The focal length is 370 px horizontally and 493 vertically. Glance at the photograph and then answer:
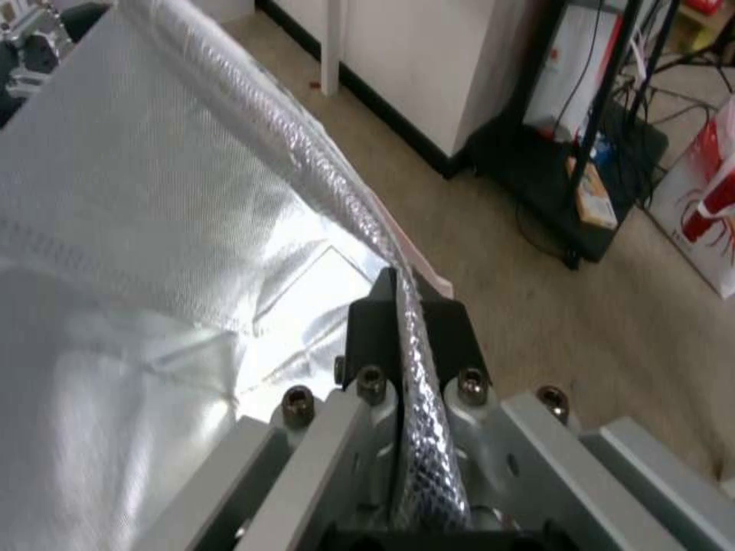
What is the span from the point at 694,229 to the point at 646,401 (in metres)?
0.479

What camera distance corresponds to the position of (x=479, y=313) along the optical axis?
0.844 meters

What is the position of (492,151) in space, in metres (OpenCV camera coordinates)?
(0.349, -0.261, 1.037)

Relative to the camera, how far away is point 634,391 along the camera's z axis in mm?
810

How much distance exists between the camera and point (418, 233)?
0.937 metres

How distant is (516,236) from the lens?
0.994 meters

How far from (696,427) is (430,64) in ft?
2.852

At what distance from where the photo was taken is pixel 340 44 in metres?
1.154

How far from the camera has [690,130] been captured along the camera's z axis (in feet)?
4.654

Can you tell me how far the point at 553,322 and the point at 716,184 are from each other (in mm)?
544

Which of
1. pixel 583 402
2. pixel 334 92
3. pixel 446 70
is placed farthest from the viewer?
pixel 334 92

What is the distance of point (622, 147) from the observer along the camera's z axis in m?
1.138

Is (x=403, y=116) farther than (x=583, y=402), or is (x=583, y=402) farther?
(x=403, y=116)

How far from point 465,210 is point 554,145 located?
0.344 meters

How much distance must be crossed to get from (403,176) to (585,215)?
18.66 inches

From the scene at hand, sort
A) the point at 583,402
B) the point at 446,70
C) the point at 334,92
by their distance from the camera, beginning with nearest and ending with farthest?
1. the point at 583,402
2. the point at 446,70
3. the point at 334,92

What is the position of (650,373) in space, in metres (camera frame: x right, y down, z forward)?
(0.648, 0.168, 0.842)

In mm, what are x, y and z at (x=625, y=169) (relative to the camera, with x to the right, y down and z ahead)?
(767, -239, 1097)

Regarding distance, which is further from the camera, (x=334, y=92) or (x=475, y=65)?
(x=334, y=92)

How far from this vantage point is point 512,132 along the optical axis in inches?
39.65

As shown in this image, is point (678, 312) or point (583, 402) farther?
point (678, 312)

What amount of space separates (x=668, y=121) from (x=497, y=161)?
0.934 m

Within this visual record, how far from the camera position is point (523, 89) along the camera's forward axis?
0.941 metres
